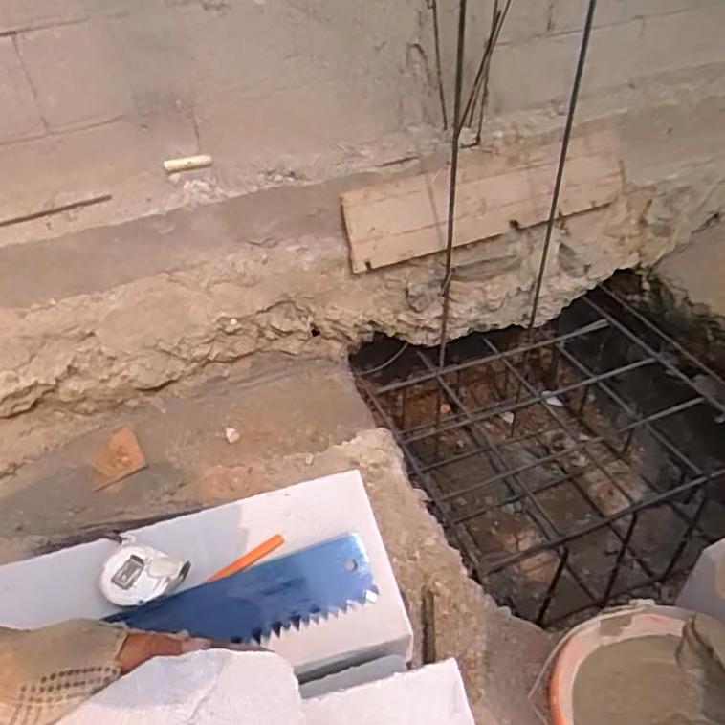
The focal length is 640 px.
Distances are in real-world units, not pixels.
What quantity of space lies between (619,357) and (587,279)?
1.170 ft

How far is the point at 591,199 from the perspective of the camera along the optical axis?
1.941 meters

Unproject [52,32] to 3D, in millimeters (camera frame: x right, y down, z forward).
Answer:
(-604, -641, 1242)

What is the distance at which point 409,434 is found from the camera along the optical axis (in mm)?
2455

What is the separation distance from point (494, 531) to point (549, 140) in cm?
124.7

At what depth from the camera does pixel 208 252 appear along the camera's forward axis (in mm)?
1520

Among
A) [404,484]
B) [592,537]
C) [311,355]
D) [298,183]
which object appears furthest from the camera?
[592,537]

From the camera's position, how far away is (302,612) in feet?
2.112

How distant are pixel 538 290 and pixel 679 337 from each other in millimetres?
495

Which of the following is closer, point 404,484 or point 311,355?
point 404,484

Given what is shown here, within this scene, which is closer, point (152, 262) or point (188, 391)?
point (152, 262)

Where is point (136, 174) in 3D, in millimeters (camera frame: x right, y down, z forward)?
(-502, -417, 1416)

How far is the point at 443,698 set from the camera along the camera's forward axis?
19.50 inches

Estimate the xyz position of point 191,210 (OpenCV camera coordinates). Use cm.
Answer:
(-38.7, -34.4, 144.7)

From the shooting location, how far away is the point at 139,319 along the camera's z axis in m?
1.477

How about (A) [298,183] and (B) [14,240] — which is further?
(A) [298,183]

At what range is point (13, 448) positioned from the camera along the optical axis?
150.2 cm

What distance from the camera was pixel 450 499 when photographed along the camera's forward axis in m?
2.168

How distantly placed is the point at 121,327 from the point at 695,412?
1771 millimetres

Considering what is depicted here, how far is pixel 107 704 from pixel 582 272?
6.388 ft

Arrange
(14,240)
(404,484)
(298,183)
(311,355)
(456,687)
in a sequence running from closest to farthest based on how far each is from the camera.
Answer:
(456,687) → (404,484) → (14,240) → (298,183) → (311,355)

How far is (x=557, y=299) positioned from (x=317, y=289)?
85.8 cm

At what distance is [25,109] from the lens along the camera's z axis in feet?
4.256
